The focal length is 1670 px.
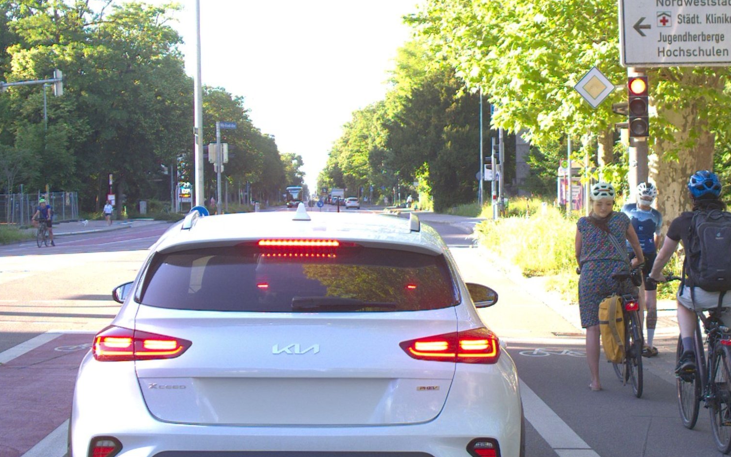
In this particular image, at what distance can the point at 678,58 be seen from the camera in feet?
72.7

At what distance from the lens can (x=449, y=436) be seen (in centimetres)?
616

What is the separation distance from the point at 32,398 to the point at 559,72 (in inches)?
490

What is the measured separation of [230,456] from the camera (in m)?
6.09

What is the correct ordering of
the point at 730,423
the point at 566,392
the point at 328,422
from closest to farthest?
the point at 328,422 → the point at 730,423 → the point at 566,392

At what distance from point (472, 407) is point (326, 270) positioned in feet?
2.52

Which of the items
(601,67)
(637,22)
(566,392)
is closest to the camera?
(566,392)

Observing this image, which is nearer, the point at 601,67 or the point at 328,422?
the point at 328,422

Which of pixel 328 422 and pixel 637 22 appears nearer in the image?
pixel 328 422

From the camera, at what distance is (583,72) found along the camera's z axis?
24365 millimetres

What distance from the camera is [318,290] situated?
20.4 feet

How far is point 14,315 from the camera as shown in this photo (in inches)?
862

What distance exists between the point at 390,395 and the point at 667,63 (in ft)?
54.7

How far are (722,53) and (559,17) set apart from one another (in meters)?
2.51

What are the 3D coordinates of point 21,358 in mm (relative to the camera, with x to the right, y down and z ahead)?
(-3328, 1245, 16137)

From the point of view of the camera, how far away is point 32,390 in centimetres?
1355

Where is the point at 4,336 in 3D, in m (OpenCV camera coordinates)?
(-4.08, 1.21, 18.88)

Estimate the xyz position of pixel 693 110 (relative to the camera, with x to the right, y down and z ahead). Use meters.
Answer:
(5.01, -1.80, 25.43)

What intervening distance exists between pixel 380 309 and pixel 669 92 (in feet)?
57.4

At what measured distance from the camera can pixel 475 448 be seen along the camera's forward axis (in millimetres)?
6165

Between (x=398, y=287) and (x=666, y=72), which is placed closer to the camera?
(x=398, y=287)

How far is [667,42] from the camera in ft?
72.6

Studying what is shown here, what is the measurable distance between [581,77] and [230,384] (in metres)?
19.0
